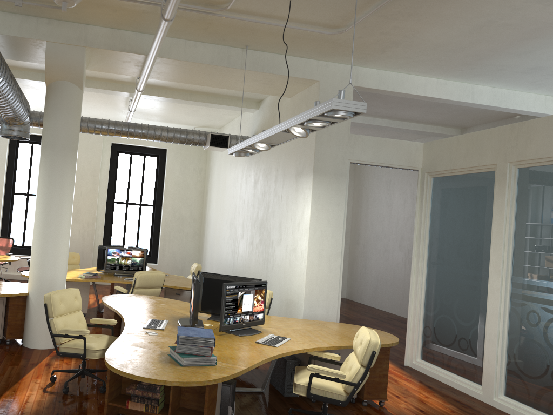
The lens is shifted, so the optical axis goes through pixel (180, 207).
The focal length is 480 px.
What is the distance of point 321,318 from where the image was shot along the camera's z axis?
7.01 m

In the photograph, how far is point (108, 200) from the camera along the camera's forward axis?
13501mm

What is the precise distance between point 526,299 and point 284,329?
279 centimetres

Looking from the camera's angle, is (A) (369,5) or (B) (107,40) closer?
(A) (369,5)

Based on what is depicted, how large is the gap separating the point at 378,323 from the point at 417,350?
371 cm

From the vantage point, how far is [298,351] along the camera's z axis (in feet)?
15.4

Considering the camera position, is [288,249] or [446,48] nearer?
[446,48]

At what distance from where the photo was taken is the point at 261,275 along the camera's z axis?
8744 millimetres

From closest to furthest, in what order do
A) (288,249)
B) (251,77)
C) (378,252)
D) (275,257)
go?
1. (251,77)
2. (288,249)
3. (275,257)
4. (378,252)

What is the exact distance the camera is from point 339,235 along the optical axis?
709cm

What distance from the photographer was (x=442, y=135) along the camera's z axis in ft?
34.9

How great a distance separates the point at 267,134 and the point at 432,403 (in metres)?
3.74

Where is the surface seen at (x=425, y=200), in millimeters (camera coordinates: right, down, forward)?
(3704, -110, 7257)

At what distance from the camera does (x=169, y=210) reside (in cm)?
1363

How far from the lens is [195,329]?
4.18 metres

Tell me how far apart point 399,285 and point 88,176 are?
8583 mm

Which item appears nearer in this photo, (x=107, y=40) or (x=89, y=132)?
(x=107, y=40)

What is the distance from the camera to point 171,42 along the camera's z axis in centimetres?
667

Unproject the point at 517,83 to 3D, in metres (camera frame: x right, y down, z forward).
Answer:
(5.17, -1.90, 7.36)

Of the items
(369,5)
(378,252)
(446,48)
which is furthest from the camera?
(378,252)

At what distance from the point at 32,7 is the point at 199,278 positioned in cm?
402

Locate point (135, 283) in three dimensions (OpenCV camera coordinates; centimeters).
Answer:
(-76, 127, 799)

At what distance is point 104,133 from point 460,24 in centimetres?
608
